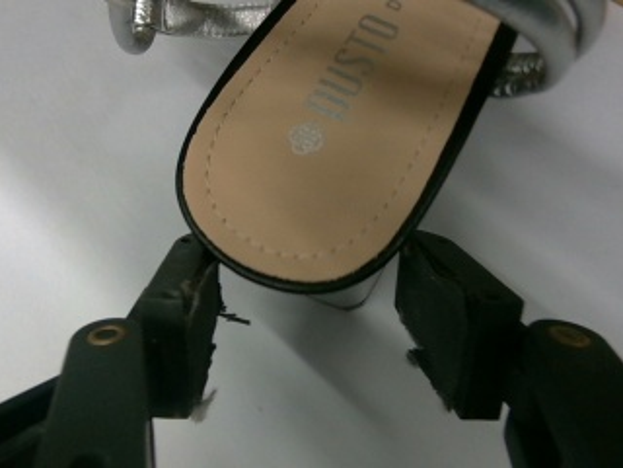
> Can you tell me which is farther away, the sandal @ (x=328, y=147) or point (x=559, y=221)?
The farther one is point (x=559, y=221).
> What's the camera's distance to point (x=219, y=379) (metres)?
About 0.128 metres from the camera.
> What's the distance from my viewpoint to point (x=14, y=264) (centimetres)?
Roughly 13.8 centimetres.
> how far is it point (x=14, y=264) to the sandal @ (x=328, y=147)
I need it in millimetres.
It comes to 123 millimetres.
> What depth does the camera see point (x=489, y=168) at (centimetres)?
The camera is 13.8 centimetres from point (x=489, y=168).
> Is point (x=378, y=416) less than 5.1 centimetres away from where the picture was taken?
no
